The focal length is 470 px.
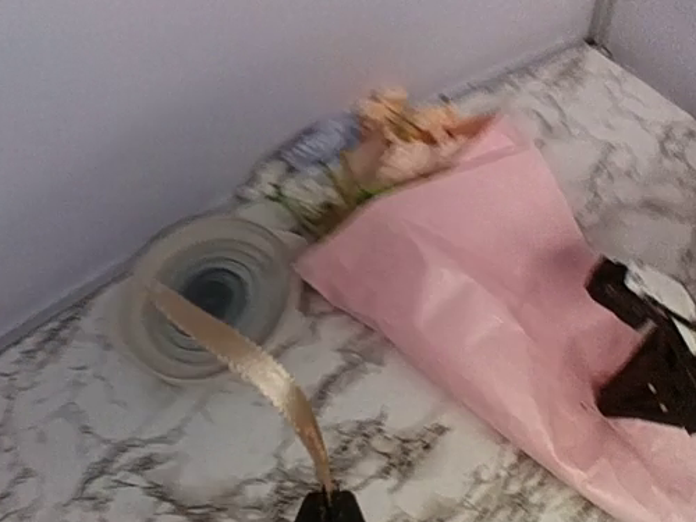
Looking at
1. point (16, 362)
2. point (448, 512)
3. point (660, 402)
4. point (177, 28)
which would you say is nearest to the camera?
point (660, 402)

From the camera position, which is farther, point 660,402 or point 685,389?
point 660,402

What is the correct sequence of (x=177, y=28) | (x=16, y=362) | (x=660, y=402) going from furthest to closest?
1. (x=16, y=362)
2. (x=177, y=28)
3. (x=660, y=402)

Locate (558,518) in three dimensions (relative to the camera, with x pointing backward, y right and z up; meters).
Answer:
(-0.309, 0.169, -0.202)

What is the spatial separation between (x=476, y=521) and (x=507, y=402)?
9.9cm

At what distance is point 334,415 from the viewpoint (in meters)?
0.382

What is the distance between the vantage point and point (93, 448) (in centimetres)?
38.0

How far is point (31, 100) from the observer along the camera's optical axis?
1.101ft

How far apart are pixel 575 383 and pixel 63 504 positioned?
0.482m

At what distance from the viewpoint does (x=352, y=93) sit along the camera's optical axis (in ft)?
1.743

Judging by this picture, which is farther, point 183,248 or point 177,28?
point 183,248

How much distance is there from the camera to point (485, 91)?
1.971ft

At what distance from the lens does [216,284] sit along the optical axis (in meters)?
0.458

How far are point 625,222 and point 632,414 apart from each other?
0.754 ft

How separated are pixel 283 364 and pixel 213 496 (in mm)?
134

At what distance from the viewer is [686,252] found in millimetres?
425

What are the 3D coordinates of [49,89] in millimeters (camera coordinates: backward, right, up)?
(-339, -263, 153)

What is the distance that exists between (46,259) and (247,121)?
27.4cm

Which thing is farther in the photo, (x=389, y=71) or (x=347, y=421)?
(x=389, y=71)

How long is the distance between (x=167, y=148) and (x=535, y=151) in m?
0.362

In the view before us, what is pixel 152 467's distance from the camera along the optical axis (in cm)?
36.8

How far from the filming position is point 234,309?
43.9 cm

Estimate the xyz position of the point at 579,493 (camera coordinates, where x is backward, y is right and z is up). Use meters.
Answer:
(-0.317, 0.189, -0.186)
